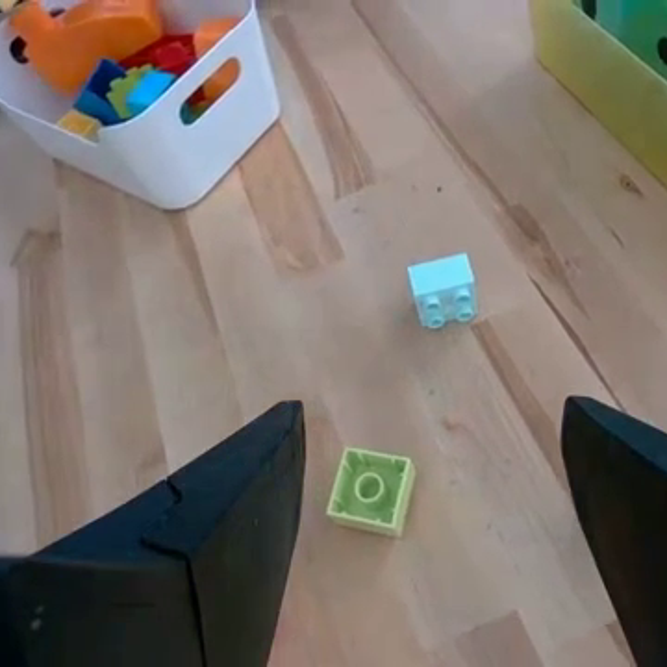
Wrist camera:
<question>Turned upside down by a half turn, would the image show the pale blue block at (441,293) in its left half? Answer in JSON.</question>
<answer>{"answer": "yes"}</answer>
<question>Measuring x from the photo's centre, increasing to the right, is the pale blue block at (441,293)'s horizontal error negative or positive? Answer in JSON.</question>
<answer>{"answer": "positive"}</answer>
